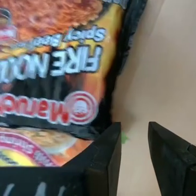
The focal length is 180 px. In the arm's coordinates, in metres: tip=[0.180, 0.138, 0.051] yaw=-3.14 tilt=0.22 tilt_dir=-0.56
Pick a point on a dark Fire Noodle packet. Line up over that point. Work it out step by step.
Dark Fire Noodle packet: pixel (44, 60)
Going straight down, the gripper lands at: (144, 105)
Error right in the image ≈ -0.069 m
Error up in the image ≈ 0.043 m
Image right, in the arm's axes = (cos(yaw), sin(yaw)) = (cos(-3.14), sin(-3.14)) = (-1.000, -0.002)
Image up, in the arm's axes = (-sin(yaw), cos(yaw)) = (0.002, -1.000)
Move = error right * image right + error up * image up = -0.069 * (-1.000, -0.002) + 0.043 * (0.002, -1.000) = (0.069, -0.043) m
Target = tip + move = (0.180, 0.138) + (0.069, -0.043) = (0.249, 0.095) m
Length of the move = sqrt(0.069^2 + (-0.043)^2) = 0.081 m
Already lined up (within 0.02 m)? 0.081 >= 0.02, so no
